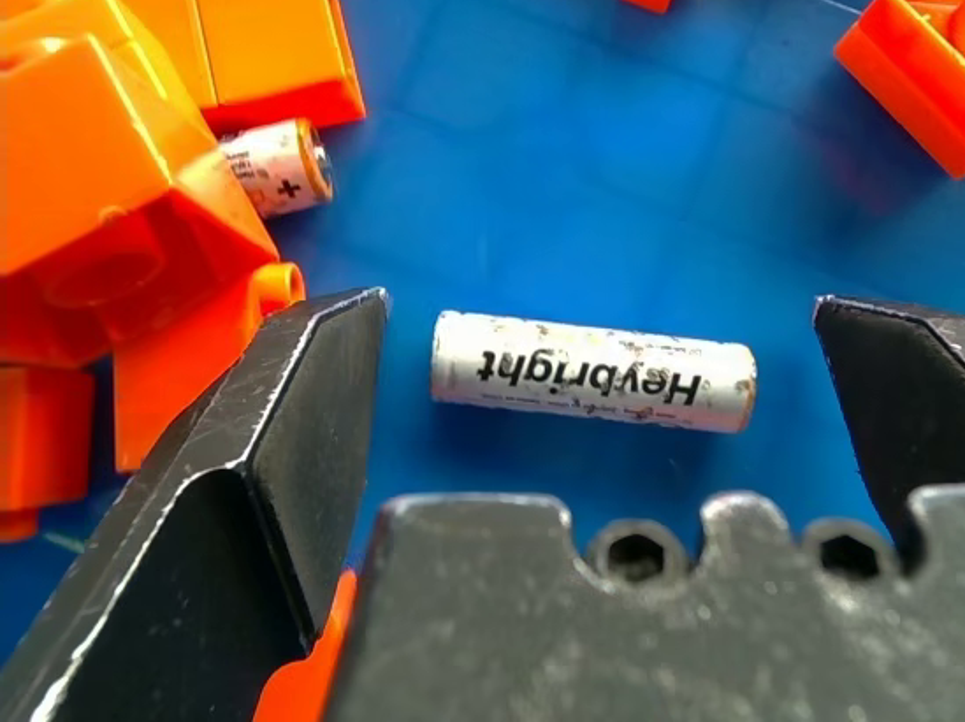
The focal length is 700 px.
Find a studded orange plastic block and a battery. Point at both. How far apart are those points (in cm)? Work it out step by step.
Studded orange plastic block: at (162, 369), depth ≈ 10.0 cm
Battery: at (501, 362), depth ≈ 10.5 cm
Gap across the image ≈ 4.9 cm
Depth gap = 10.5 − 10.0 = 0.5 cm
Straight-line distance = √(gap across the image² + depth gap²) = √(4.9² + 0.5²) = 4.9 cm
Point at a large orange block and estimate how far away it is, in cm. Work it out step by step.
Pixel: (268, 0)
Edges: (205, 31), (338, 5)
Apparent size = √((338 − 205)² + (31 − 5)²) = 136 px
Real size ≈ 2.2 cm
Distance = focal length × real size ÷ apparent size = 700 × 2.2 ÷ 136 = 11.3 cm
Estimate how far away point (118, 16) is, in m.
0.094
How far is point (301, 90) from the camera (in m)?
0.111
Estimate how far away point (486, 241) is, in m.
0.122
